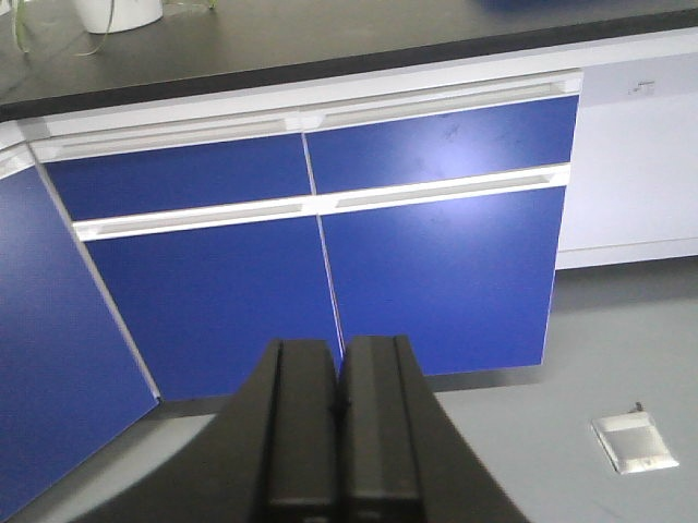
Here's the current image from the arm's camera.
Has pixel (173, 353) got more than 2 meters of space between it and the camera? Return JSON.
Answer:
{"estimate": false}
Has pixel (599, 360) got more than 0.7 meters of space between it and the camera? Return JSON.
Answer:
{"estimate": true}
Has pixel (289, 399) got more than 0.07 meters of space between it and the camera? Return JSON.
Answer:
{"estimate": true}
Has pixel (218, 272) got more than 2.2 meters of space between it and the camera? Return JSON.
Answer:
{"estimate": false}
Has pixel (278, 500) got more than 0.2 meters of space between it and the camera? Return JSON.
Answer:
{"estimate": false}
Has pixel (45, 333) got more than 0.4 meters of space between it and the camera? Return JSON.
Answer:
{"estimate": true}
